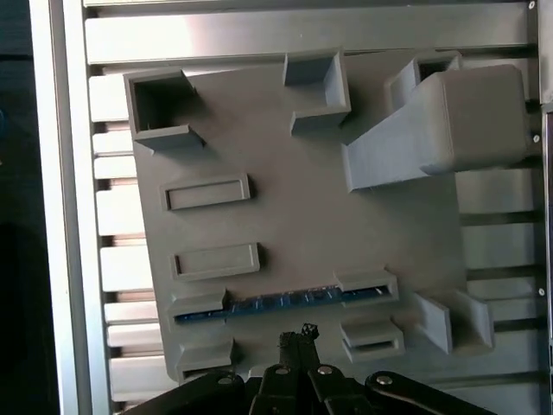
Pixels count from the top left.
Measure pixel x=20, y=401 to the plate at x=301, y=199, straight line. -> 52.4 inches
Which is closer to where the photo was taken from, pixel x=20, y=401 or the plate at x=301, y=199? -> the plate at x=301, y=199
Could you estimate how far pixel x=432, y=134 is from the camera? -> 4.0 inches
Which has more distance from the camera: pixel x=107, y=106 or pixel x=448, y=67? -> pixel x=107, y=106
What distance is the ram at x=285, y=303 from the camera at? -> 8.5 inches
